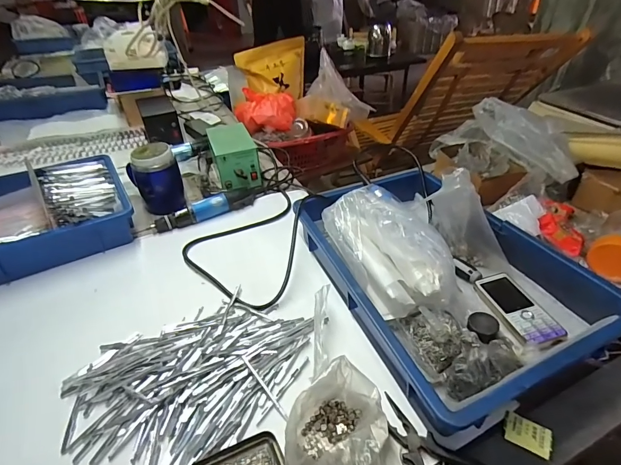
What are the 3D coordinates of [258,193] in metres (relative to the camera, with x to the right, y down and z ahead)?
(-0.114, -0.087, 0.818)

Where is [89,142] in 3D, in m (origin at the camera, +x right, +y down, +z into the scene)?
(-0.664, -0.270, 1.113)

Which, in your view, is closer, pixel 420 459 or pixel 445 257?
pixel 420 459

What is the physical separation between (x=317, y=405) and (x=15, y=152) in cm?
114.3

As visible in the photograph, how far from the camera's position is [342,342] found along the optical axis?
51.2cm

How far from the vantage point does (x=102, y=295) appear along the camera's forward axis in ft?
1.987

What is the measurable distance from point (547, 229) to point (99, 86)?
1.592 meters

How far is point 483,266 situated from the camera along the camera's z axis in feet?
1.995

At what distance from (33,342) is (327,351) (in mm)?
406

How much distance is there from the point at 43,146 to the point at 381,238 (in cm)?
108.9

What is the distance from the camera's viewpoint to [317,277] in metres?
0.633

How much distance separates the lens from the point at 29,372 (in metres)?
0.483

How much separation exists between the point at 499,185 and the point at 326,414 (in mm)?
602

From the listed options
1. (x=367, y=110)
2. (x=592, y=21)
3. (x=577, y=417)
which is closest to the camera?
(x=577, y=417)

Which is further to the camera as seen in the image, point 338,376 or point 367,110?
point 367,110

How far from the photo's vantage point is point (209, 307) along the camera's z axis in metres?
0.578

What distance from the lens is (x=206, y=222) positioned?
2.507ft

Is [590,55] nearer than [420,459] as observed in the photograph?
No

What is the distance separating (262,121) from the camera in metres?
1.043

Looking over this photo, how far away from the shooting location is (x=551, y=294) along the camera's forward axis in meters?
0.542

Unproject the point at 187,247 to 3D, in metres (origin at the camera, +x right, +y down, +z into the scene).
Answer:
(-0.228, 0.027, 0.691)

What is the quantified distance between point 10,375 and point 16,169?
750 mm

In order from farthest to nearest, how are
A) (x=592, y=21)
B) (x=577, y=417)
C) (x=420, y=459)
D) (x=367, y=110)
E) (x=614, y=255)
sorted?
1. (x=592, y=21)
2. (x=367, y=110)
3. (x=614, y=255)
4. (x=577, y=417)
5. (x=420, y=459)
